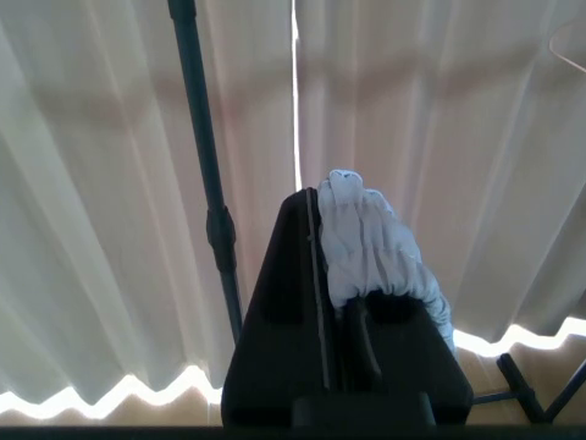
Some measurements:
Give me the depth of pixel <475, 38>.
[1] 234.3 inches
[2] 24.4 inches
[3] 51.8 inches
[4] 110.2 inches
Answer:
2
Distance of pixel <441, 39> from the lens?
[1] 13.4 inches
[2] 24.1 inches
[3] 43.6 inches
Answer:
2
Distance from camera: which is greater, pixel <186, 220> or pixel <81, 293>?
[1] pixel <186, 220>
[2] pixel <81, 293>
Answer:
2
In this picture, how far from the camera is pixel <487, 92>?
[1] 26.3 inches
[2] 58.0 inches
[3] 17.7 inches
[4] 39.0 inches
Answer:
1
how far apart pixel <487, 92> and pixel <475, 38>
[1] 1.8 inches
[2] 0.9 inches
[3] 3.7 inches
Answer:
3
